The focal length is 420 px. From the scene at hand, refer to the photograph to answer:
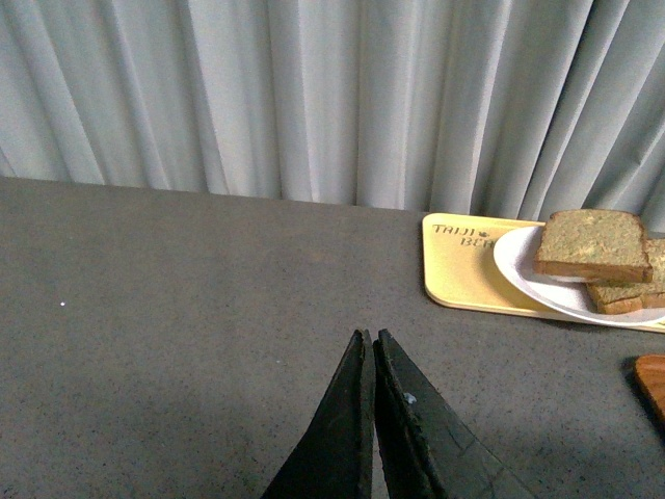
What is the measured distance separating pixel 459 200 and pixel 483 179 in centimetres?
5.9

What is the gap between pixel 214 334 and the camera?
44.6cm

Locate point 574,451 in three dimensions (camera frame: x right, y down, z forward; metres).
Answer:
(0.196, 0.159, 0.333)

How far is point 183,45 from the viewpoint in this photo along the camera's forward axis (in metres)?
0.606

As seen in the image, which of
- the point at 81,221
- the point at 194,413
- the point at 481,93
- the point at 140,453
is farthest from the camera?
the point at 81,221

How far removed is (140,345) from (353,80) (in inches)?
17.99

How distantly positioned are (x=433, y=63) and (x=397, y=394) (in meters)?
0.609

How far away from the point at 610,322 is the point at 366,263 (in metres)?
0.285

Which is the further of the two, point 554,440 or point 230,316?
point 230,316

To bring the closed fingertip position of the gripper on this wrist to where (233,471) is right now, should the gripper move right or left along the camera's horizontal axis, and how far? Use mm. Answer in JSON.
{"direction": "left", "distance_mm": 85}

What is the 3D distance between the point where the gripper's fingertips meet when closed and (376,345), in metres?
0.010

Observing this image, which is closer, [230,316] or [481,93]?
[230,316]

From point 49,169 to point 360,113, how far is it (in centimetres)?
58.5

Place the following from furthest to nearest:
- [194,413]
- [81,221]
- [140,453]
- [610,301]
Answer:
1. [81,221]
2. [610,301]
3. [194,413]
4. [140,453]

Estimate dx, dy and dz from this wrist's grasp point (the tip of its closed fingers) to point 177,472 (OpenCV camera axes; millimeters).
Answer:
(-128, 145, 213)

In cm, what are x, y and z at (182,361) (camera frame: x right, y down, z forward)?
(-14.9, 10.5, 41.2)

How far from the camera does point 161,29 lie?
60.3 cm

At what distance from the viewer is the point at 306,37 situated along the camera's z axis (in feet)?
1.856

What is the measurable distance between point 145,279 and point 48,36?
16.38 inches

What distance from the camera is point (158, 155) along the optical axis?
703 millimetres

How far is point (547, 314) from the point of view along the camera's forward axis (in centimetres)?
46.3

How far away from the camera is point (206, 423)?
352 millimetres

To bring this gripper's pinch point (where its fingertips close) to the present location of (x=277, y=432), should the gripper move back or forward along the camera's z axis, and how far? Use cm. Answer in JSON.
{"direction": "forward", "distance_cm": 24.2}

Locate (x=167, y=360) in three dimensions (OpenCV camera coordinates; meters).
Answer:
(-0.165, 0.105, 0.414)

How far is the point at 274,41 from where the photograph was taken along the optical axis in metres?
0.574

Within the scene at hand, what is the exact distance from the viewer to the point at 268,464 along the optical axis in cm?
32.0

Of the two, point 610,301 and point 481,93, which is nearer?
point 610,301
